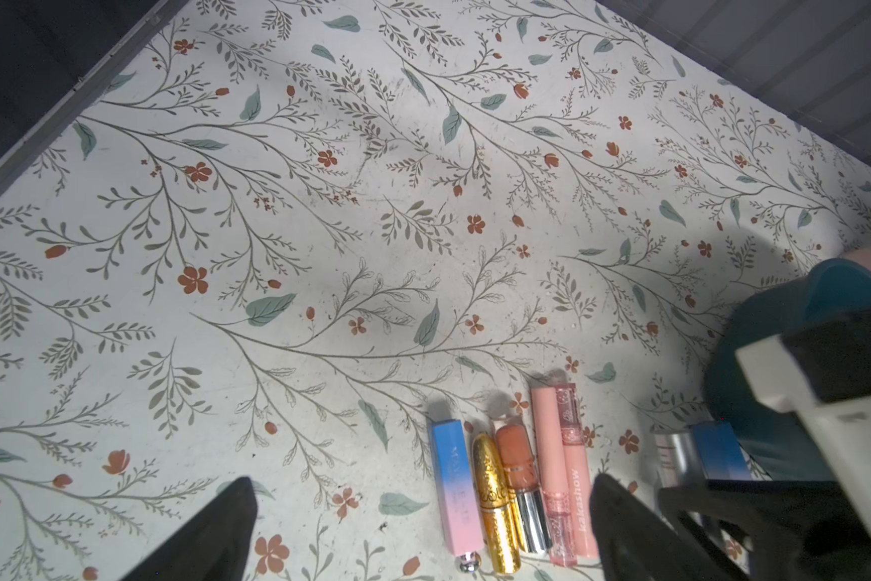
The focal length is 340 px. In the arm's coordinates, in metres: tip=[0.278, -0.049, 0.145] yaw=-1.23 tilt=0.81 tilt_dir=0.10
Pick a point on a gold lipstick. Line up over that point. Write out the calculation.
Gold lipstick: at (488, 469)
Where the gripper would land: (372, 450)
Gap right in the picture ~ 0.071 m
Gap up in the picture ~ -0.011 m
Picture right, in the arm's axes = (cos(yaw), sin(yaw)) = (cos(-1.23), sin(-1.23)) = (0.334, -0.942)
Picture up, in the arm's axes = (-sin(yaw), cos(yaw)) = (0.942, 0.334)
Move = gap right * picture right + gap up * picture up = 0.071 * (0.334, -0.942) + (-0.011) * (0.942, 0.334) = (0.013, -0.071) m
New position = tip + move = (0.278, -0.049) + (0.013, -0.071) = (0.291, -0.120) m
Distance to move = sqrt(0.013**2 + (-0.071)**2) = 0.072 m
Already lined up (within 0.02 m)? 0.072 >= 0.02, so no
